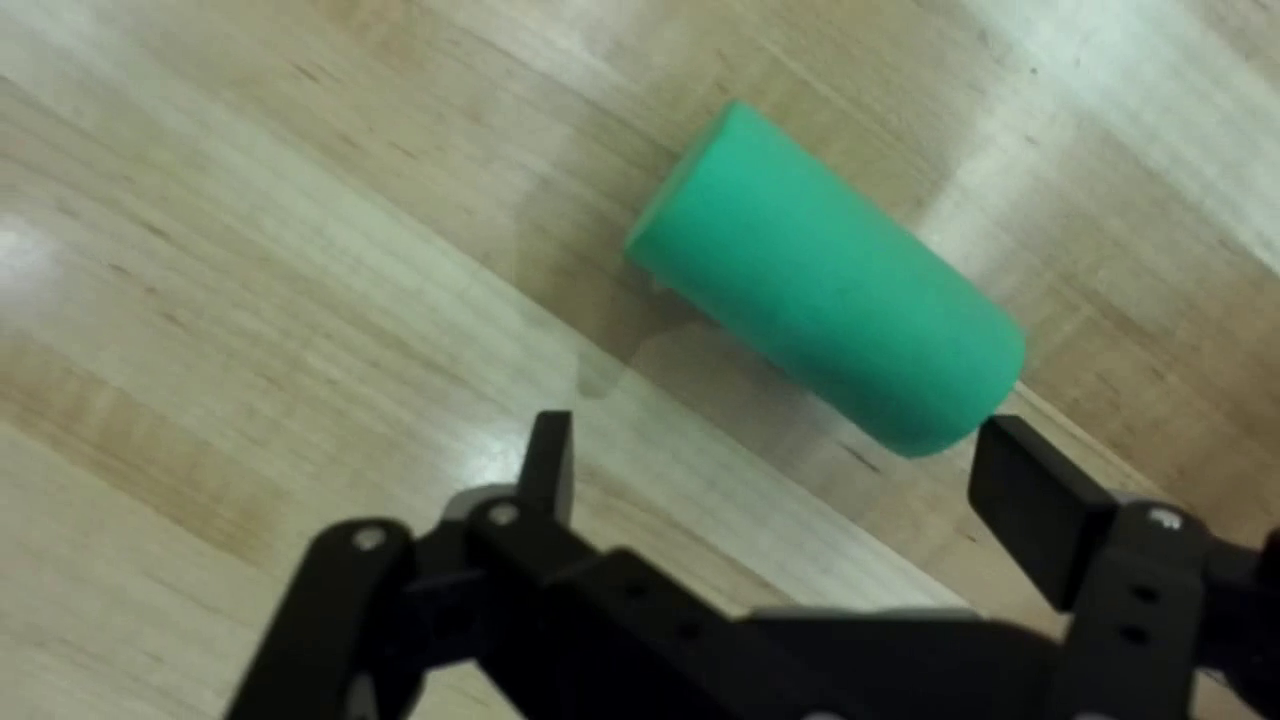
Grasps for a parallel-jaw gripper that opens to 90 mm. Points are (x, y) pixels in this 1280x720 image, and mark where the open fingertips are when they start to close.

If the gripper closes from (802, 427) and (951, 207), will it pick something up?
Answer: Yes

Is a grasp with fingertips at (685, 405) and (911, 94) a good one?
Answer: Yes

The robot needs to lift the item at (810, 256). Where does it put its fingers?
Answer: [[729, 381], [909, 166]]

